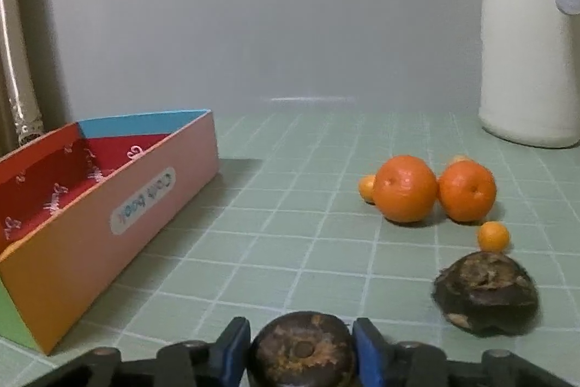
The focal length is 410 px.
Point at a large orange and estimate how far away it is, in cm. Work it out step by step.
Location: (404, 191)
Endpoints: (405, 155), (405, 223)
Size in the image = 223 - 155 = 68 px
Real size: about 4.4 cm
Distance from the camera = focal length * real size / size in the image = 410 * 4.4 / 68 = 26.5 cm
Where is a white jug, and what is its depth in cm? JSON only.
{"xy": [534, 16], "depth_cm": 30.8}
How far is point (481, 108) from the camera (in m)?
0.420
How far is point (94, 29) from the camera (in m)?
0.599
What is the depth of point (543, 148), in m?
0.373
